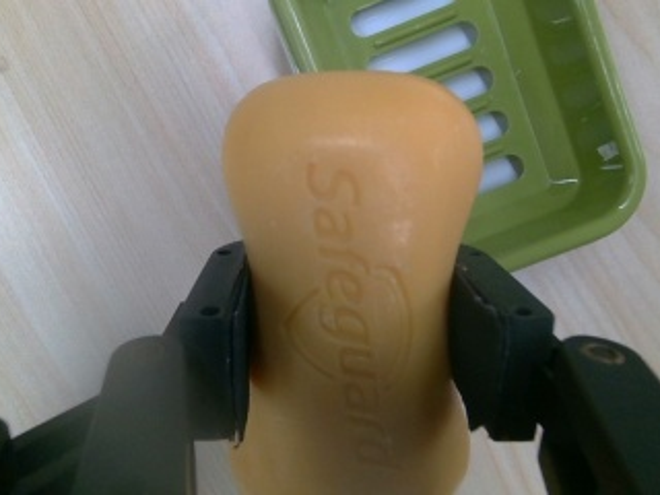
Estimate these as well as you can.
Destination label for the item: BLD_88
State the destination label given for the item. BLD_88
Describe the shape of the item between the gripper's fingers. It is a rounded, elongated bar that narrows in the middle.
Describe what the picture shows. A black gripper is positioned around an orange bar of Safeguard soap, with a green slotted dish behind it on a light wooden surface.
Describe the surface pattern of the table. The table has a pale wood-grain pattern with fine streaks.
Figure out the depth difference between the surface at 124,116 and the closer surface at 46,440
I need it in cm. 11.1
